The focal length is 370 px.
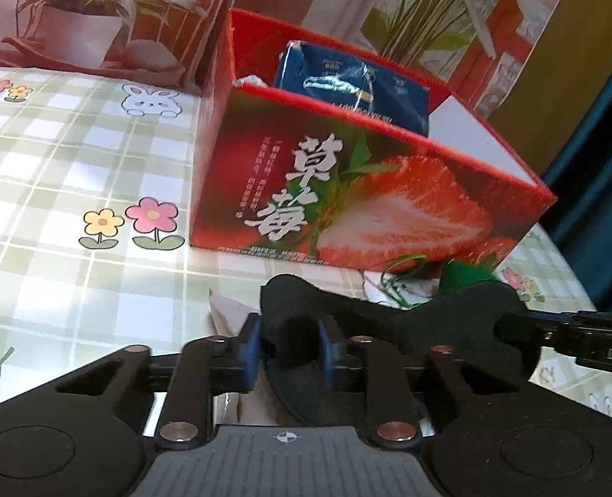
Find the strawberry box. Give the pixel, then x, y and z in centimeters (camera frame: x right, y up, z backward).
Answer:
[358,193], at (3.6, 3.7, -24.7)

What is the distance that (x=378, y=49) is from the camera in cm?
53.7

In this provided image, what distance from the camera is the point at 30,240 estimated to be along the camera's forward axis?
0.206 m

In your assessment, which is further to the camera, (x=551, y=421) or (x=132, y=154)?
(x=132, y=154)

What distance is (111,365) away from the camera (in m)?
0.081

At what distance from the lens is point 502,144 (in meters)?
0.357

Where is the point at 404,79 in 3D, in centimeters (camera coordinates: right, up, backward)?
(8.9, 14.8, -29.3)

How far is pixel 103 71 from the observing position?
0.444 meters

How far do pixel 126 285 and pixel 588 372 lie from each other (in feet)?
1.672

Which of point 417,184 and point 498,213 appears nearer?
point 417,184

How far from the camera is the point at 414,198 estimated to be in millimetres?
259

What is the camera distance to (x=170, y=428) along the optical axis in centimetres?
5.8

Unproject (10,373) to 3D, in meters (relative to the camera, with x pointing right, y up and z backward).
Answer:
(-0.163, -0.073, -0.147)

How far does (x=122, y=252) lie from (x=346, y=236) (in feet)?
0.542

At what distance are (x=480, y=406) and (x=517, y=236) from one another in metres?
0.315

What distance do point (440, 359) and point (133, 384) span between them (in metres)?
0.075

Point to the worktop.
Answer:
(37, 177)

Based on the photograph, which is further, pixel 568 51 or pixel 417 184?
pixel 568 51

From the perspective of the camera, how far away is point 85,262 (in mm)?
216
